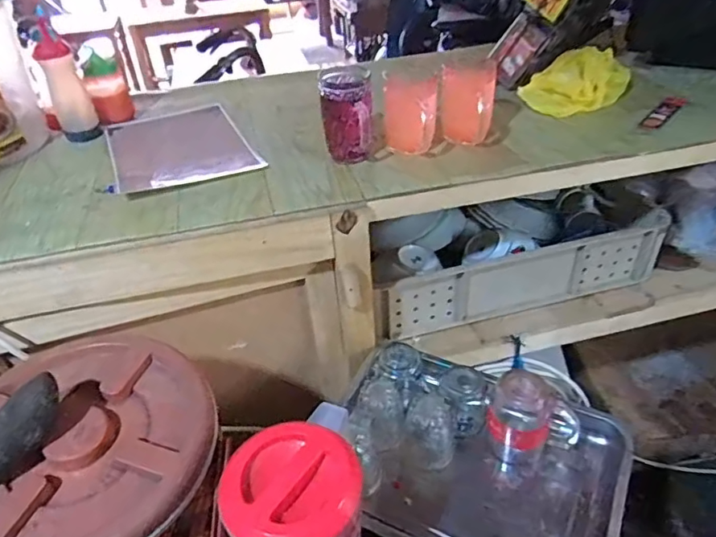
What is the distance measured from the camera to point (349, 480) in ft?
1.636

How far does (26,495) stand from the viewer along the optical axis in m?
0.516

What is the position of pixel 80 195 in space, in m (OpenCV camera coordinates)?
(-0.390, -0.102, 0.760)

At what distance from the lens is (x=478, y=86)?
2.568ft

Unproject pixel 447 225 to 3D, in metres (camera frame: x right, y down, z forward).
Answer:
(0.175, -0.084, 1.059)

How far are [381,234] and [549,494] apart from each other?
546mm

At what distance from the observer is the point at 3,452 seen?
1.714ft

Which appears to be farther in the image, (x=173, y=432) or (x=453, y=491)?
(x=453, y=491)

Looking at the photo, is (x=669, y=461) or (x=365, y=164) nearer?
(x=365, y=164)

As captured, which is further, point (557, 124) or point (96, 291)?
point (557, 124)

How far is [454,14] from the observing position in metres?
2.619

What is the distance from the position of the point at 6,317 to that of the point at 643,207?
1.108 m

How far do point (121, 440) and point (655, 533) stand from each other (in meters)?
1.235

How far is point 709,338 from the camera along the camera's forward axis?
1.400 metres

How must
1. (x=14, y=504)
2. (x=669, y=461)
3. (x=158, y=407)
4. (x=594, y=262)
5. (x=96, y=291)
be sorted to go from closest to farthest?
(x=14, y=504), (x=158, y=407), (x=96, y=291), (x=594, y=262), (x=669, y=461)

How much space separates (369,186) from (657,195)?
2.160 ft

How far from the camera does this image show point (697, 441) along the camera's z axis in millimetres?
1316

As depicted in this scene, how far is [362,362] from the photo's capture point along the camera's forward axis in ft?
2.856

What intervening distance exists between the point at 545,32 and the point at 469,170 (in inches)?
12.43

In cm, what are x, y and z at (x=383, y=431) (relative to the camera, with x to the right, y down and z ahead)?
(3.5, 22.7, 75.3)

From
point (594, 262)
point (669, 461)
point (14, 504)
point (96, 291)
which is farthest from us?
point (669, 461)

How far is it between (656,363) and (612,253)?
23.84 inches

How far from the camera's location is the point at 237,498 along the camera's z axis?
18.66 inches
